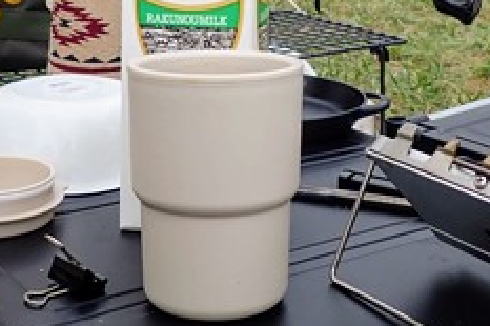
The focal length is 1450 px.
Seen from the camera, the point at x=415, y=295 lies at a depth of 67.1 centimetres.
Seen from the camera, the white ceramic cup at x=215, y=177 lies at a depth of 63.3 centimetres.
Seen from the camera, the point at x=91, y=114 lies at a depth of 80.8 centimetres.
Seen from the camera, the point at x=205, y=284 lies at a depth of 64.5 centimetres.
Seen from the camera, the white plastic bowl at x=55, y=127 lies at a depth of 80.3 centimetres.
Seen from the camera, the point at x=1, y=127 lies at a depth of 81.3 centimetres.
